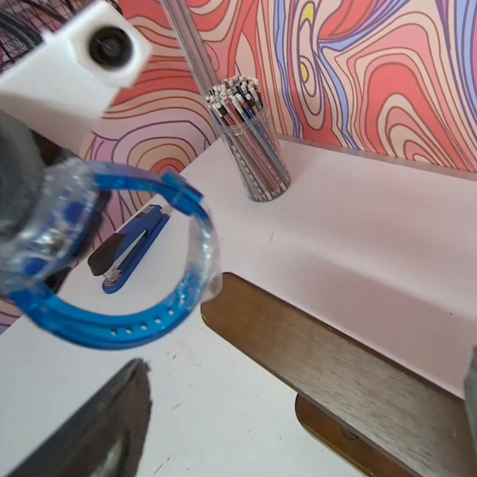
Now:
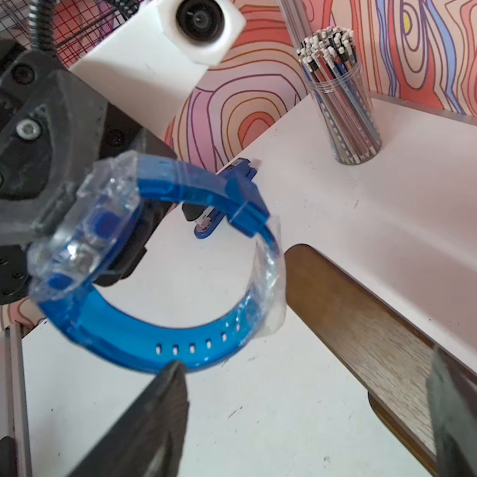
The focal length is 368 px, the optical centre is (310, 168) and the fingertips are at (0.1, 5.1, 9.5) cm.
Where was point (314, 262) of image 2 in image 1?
[237, 286]
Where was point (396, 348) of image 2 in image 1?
[316, 346]
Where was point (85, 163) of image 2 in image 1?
[37, 170]
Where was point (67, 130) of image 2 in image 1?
[6, 147]
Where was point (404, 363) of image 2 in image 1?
[324, 357]
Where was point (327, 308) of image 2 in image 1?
[252, 326]
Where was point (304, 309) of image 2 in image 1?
[230, 331]
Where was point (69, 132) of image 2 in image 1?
[9, 148]
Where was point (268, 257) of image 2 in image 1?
[204, 232]
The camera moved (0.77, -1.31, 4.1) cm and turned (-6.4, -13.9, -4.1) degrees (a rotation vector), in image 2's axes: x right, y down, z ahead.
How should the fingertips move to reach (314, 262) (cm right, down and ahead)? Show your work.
In image 1: (237, 286)
Lens distortion: small, but non-square pixels can throw off triangulation
Depth by eye ≈ 29.5 cm
Right of the camera ≈ 0.3 cm
Down from the camera ≈ 7.0 cm
Offset = (right, down, depth) − fingertips = (0.3, 7.0, 29.5) − (0.1, 5.1, 9.5) = (0.2, 1.9, 20.0) cm
Between the fingers? no
